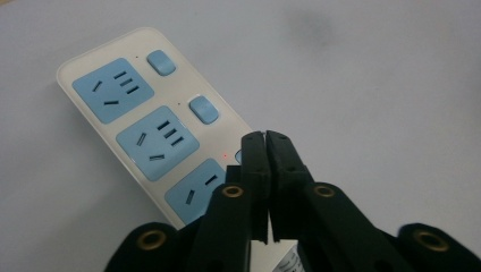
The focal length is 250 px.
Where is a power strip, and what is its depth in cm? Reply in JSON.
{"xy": [153, 141], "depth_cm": 13.8}
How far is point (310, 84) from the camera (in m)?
0.215
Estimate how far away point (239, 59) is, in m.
0.208
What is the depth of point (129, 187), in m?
0.154
